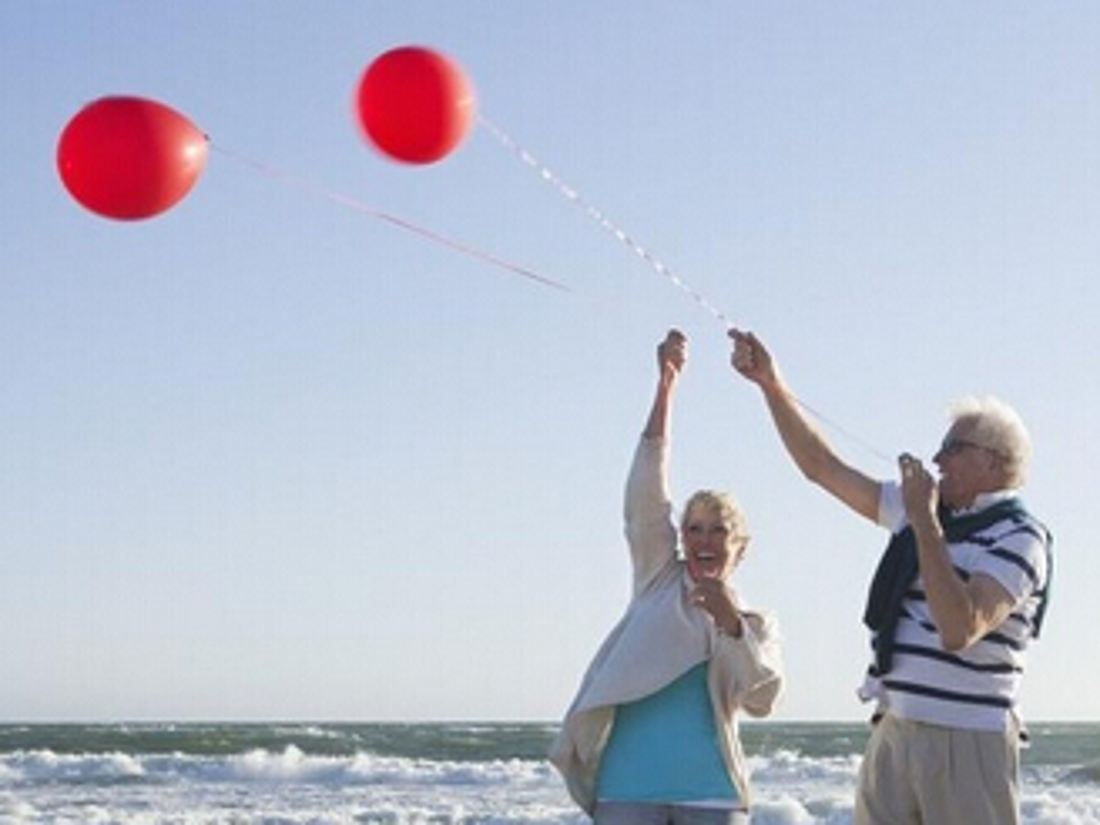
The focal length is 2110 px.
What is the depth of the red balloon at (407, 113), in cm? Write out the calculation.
Edge pixels: (353, 105), (476, 105)
True span ≈ 24.9 cm
Span in the image = 476 - 353 = 123 px
Distance from the camera = focal length · true span / span in the image = 2110 · 24.9 / 123 = 427.1 cm
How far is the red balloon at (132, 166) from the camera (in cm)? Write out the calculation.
Edge pixels: (56, 157), (207, 157)
True span ≈ 30.3 cm
Span in the image = 207 - 56 = 151 px
Distance from the camera = focal length · true span / span in the image = 2110 · 30.3 / 151 = 423.4 cm
